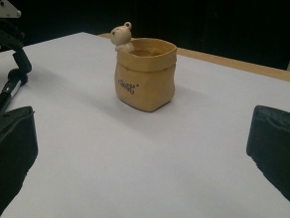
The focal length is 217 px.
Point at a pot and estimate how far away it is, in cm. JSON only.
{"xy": [145, 73], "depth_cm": 25.8}
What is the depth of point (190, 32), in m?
1.587
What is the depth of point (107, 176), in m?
0.200
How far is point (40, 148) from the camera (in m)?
0.237
